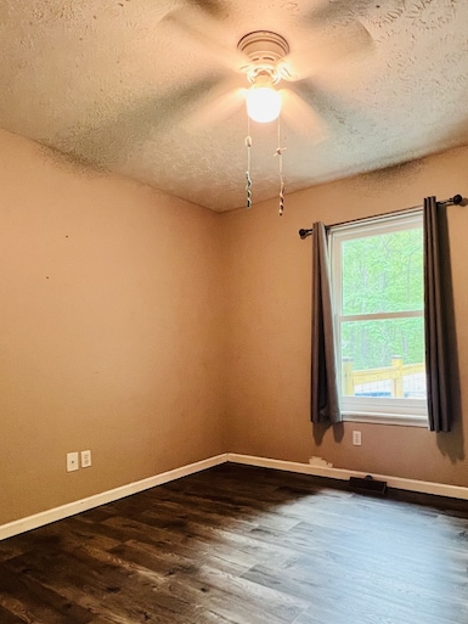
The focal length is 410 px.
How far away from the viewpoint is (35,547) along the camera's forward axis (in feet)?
7.69

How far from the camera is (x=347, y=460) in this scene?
3229mm

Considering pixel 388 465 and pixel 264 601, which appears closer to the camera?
pixel 264 601

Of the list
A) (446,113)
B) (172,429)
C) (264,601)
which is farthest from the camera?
(172,429)

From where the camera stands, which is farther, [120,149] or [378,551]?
[120,149]

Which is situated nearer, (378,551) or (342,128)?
(378,551)

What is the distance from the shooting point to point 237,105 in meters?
2.54

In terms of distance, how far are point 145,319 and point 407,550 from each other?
260cm

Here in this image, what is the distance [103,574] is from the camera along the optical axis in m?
1.97

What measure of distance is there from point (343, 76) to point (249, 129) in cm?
73

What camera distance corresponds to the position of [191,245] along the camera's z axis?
4.03 m

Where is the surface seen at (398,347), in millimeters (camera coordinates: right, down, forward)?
(1341, 300, 3144)

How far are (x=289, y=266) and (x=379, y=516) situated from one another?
2256 mm

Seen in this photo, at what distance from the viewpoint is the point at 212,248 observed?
423cm

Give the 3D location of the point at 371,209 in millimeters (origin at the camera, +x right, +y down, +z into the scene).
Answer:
(1134, -793, 3341)

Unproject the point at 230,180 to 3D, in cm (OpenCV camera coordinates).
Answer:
(1, -103, 360)

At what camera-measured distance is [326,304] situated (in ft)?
11.1

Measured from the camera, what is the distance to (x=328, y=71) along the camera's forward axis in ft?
7.24

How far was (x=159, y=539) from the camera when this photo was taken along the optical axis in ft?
7.67

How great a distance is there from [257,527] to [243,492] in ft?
2.31

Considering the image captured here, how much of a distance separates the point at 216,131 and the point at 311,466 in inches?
106

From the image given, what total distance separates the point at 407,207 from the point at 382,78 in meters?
1.14

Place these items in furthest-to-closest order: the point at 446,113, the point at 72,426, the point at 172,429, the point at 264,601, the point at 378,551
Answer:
the point at 172,429
the point at 72,426
the point at 446,113
the point at 378,551
the point at 264,601
